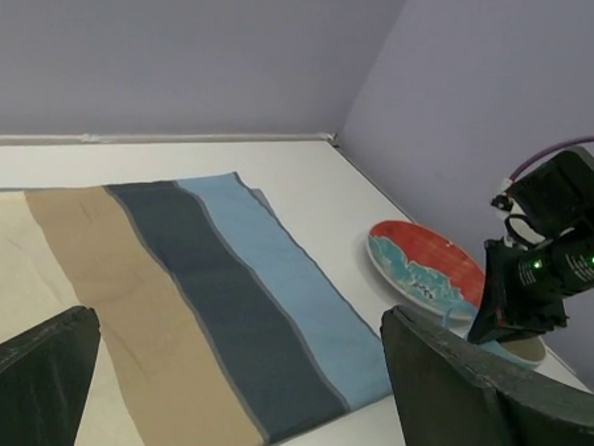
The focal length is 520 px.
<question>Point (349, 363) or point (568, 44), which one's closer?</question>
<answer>It looks like point (349, 363) is nearer.</answer>
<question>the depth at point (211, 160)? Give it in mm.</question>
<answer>Around 856 millimeters.</answer>
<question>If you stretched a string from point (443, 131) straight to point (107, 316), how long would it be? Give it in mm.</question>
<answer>About 694 millimeters.</answer>
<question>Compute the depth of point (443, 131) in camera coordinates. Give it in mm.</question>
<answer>That's 964 millimeters.</answer>
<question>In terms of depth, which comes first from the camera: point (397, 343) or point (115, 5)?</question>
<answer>That's point (397, 343).</answer>
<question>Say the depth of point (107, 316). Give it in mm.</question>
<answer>511 millimeters from the camera.</answer>
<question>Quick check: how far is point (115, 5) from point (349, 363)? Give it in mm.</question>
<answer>Estimated: 548 millimeters.</answer>
